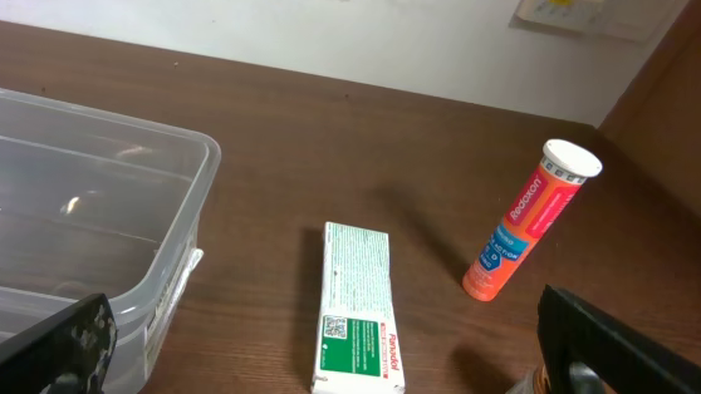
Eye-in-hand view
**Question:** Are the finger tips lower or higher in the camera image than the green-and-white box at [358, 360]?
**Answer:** Higher

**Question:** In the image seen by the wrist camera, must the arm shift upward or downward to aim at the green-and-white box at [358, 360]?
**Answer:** Down

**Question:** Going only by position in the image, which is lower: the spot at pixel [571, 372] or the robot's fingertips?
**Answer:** The spot at pixel [571, 372]

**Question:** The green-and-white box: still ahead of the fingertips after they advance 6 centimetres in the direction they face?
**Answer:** Yes

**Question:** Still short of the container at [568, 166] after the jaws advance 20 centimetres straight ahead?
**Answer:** No

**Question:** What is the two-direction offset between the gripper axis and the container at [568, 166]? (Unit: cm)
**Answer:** Right: 15 centimetres, down: 3 centimetres

